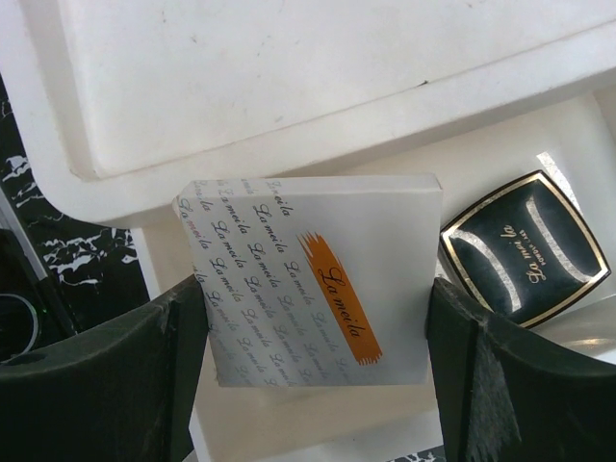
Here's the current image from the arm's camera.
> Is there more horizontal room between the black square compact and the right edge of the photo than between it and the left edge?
no
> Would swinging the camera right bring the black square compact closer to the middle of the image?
yes
